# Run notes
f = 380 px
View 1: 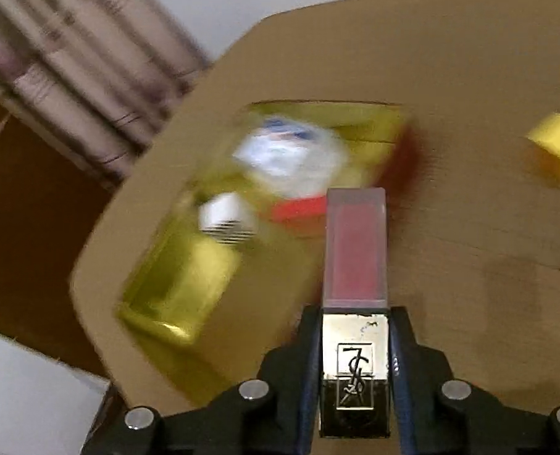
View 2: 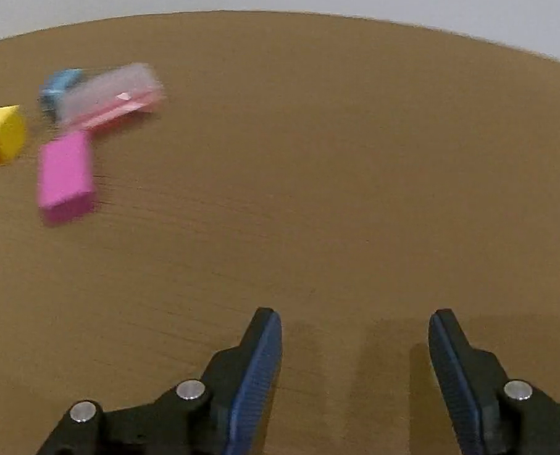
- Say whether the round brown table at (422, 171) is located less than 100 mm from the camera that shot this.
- Nope.
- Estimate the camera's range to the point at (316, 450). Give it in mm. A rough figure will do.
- 117 mm.
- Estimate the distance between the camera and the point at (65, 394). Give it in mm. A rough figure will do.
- 128 mm.
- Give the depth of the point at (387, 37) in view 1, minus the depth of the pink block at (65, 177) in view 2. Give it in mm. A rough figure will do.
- 165 mm.
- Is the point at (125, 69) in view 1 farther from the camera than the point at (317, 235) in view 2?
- Yep.
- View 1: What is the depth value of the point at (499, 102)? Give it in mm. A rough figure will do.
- 234 mm.
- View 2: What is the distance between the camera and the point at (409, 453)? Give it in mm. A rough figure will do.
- 113 mm.
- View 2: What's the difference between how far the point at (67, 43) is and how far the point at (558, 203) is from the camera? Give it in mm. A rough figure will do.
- 173 mm.
